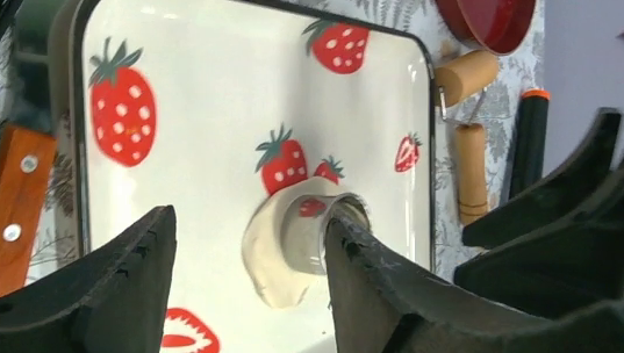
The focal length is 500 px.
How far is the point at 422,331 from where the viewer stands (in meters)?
0.07

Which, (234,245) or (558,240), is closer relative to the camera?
(558,240)

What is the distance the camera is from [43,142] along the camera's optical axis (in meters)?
0.20

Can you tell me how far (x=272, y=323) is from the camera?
0.34 meters

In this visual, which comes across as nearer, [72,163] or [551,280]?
[72,163]

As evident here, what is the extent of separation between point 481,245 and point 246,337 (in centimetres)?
16.8

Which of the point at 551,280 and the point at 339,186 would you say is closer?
the point at 551,280

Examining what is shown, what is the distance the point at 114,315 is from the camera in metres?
0.08

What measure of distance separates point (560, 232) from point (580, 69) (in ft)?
2.03

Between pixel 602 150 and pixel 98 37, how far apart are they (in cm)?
29.3

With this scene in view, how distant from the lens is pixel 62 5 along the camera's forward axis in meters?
0.22

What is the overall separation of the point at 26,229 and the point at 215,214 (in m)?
0.12

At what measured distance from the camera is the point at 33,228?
20.1 cm

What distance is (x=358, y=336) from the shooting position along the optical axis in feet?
0.33

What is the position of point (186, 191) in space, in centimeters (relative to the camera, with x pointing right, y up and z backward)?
(-7.3, -0.8, -28.3)

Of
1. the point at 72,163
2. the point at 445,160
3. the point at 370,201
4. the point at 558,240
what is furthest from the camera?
the point at 445,160

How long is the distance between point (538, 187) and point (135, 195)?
0.811ft

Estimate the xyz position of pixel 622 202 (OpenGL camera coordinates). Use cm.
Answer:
(14.5, -1.2, -25.3)

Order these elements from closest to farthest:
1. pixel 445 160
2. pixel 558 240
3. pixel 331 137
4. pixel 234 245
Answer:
pixel 558 240 → pixel 234 245 → pixel 331 137 → pixel 445 160

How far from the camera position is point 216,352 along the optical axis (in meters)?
0.31

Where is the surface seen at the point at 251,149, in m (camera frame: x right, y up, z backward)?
(-0.040, 0.018, -0.321)

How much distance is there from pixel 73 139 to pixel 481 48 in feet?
1.46

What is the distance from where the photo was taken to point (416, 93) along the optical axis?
0.47 meters
